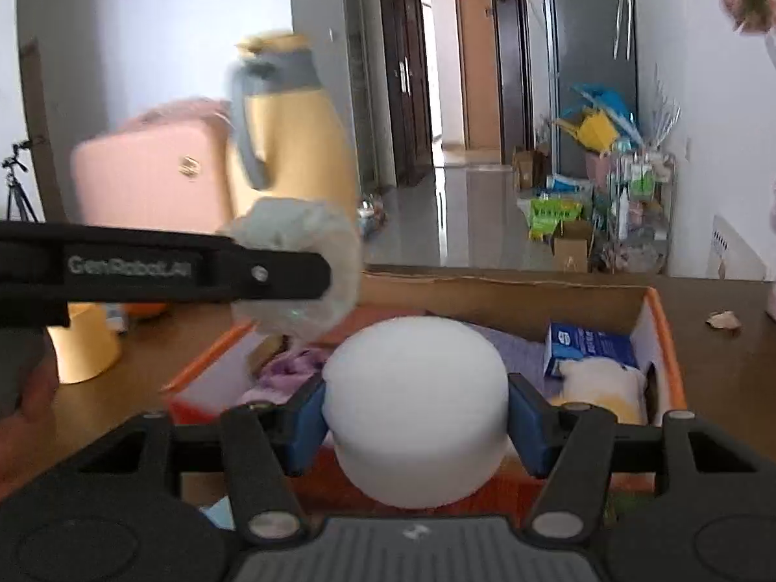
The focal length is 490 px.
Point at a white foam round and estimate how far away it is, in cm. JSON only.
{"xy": [418, 412], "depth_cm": 12.5}
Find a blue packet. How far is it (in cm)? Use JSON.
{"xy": [590, 347], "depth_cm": 37.8}
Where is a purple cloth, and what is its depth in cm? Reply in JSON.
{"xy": [288, 363], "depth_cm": 37.4}
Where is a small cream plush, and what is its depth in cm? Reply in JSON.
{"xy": [603, 386], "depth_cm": 29.8}
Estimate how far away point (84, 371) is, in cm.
42.8
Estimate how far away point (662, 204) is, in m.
1.874
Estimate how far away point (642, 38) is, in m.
2.279
